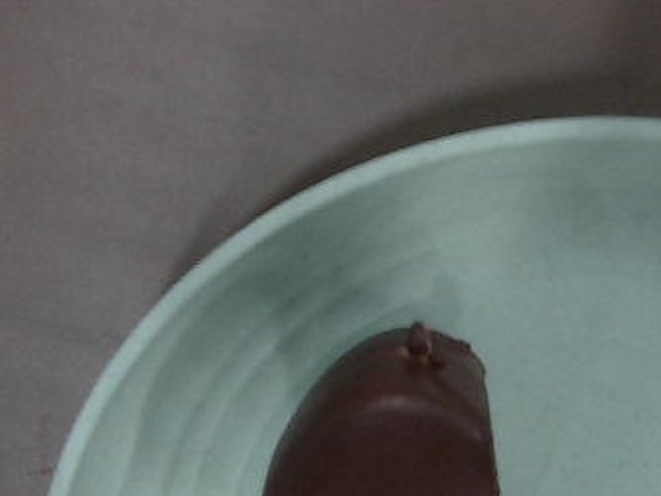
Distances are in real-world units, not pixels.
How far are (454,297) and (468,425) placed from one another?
0.106 ft

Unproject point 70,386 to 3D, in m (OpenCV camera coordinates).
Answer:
(-0.052, 0.028, 0.186)

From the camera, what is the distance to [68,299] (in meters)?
0.180

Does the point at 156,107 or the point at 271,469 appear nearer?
the point at 271,469

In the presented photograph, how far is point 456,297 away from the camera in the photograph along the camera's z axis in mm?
165

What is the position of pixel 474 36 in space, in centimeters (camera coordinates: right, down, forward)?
(2.5, -3.7, 15.8)

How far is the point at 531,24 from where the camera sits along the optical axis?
157 millimetres

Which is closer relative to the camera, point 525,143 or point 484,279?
point 525,143

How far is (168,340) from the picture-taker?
0.508 ft

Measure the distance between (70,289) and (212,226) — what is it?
0.031 meters

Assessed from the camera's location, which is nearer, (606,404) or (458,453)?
(458,453)

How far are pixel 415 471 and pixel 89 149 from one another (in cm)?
8.4

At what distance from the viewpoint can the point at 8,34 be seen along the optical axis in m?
0.168

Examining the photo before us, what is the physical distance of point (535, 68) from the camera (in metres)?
0.159

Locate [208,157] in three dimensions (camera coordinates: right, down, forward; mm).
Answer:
(-22, -16, 169)

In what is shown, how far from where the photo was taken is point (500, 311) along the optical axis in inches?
6.54

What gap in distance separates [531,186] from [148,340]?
2.66 inches

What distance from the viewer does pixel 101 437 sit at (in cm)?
16.1

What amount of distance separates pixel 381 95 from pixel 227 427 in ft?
0.225

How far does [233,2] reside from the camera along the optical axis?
16.2 cm

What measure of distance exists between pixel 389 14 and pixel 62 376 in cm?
9.5
